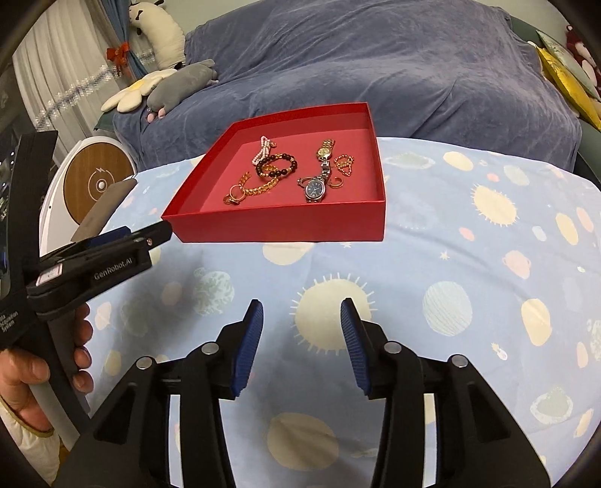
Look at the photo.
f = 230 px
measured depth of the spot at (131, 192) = 43.1 cm
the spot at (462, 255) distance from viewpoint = 17.7 cm
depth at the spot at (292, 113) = 34.4 cm
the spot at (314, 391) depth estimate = 14.2 cm
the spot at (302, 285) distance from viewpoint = 20.0 cm
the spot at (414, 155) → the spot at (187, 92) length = 117.3 cm
